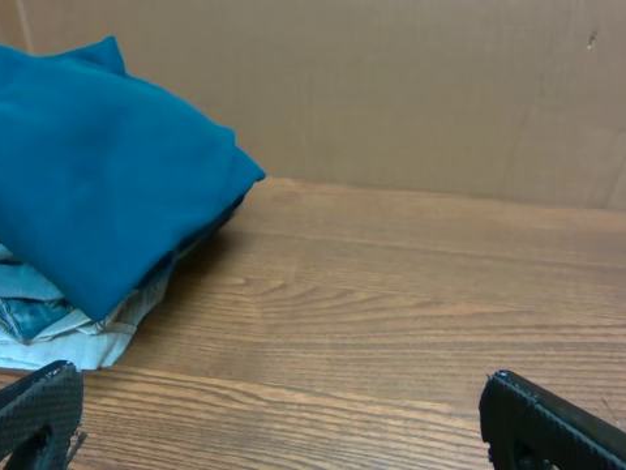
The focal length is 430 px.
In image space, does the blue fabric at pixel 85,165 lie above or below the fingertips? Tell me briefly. The blue fabric at pixel 85,165 appears above the fingertips in the 2D image.
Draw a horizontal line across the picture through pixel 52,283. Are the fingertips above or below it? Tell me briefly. The fingertips appear below pixel 52,283 in the picture.
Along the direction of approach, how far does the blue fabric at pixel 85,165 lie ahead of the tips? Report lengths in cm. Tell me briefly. Around 18.1 cm forward.
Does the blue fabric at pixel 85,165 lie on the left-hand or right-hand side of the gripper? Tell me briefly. Confirmed: left.
